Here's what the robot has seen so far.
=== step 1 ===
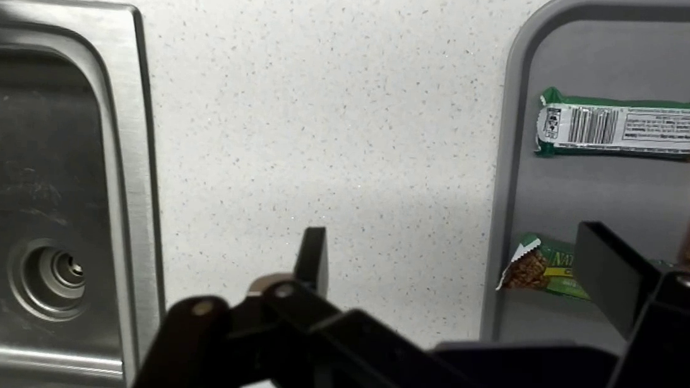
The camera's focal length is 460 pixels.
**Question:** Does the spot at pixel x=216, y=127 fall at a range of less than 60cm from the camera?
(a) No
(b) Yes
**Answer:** (b) Yes

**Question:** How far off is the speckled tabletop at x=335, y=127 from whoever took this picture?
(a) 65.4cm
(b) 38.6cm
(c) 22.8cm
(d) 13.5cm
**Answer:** (b) 38.6cm

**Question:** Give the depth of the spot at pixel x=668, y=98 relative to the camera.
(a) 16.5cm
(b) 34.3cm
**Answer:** (b) 34.3cm

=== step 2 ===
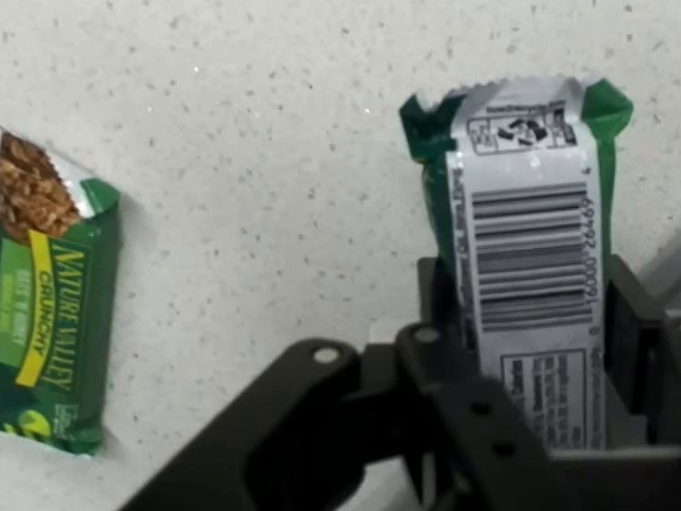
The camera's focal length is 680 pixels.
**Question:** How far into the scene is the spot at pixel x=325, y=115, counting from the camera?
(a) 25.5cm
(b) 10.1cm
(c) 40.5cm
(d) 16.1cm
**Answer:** (a) 25.5cm

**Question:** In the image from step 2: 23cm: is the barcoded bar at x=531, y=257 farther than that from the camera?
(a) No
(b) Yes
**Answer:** (a) No

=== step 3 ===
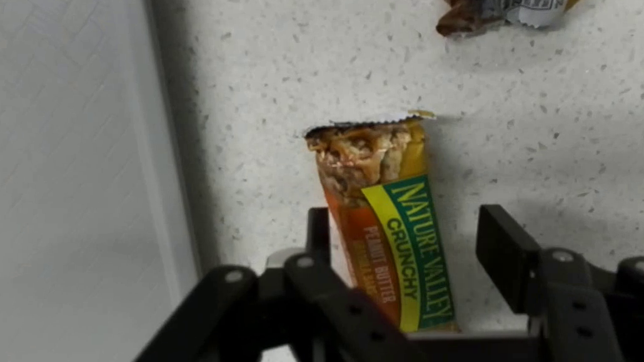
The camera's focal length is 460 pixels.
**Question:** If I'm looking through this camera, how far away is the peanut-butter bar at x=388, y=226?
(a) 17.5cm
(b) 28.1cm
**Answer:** (a) 17.5cm

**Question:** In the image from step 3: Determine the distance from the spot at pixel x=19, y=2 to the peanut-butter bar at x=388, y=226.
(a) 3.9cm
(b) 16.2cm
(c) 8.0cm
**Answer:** (b) 16.2cm

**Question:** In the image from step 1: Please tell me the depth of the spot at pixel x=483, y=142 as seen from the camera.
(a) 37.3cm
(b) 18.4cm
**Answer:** (a) 37.3cm

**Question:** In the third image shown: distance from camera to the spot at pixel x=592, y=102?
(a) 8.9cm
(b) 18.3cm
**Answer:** (b) 18.3cm

